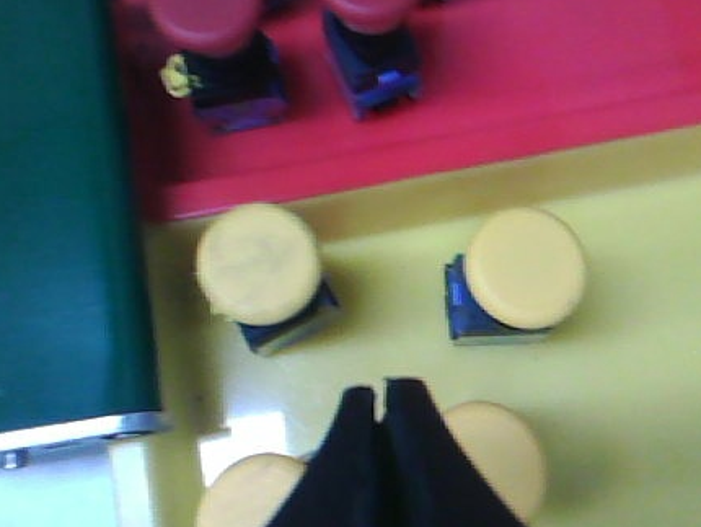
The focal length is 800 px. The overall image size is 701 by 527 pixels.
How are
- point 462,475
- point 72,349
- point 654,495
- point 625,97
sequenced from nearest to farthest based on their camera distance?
point 462,475
point 72,349
point 654,495
point 625,97

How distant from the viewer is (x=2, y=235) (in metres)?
0.26

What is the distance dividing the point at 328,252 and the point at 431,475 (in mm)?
240

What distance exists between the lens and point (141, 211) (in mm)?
268

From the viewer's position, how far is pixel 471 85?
341mm

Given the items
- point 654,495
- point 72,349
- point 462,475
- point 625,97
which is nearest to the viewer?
point 462,475

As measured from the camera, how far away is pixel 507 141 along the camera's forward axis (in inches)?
11.94

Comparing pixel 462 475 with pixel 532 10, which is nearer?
pixel 462 475

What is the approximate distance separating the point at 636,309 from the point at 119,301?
197mm

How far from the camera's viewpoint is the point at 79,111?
0.27 meters

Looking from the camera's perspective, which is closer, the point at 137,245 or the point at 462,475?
the point at 462,475

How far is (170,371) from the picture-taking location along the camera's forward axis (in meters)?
0.31

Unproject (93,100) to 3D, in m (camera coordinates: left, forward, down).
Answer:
(0.085, 0.267, -0.054)

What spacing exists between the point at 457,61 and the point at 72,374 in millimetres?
202

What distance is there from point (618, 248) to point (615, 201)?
0.067ft

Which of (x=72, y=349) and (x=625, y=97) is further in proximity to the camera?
(x=625, y=97)

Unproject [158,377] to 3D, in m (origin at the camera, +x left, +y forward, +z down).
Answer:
(0.060, 0.256, 0.035)

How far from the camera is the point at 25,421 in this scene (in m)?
0.24

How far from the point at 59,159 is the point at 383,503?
0.671 ft

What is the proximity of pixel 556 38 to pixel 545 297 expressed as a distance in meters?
0.15

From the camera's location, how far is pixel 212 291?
24.5 cm

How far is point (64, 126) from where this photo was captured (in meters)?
0.26

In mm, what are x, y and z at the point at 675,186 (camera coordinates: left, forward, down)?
(-136, 332, -32)
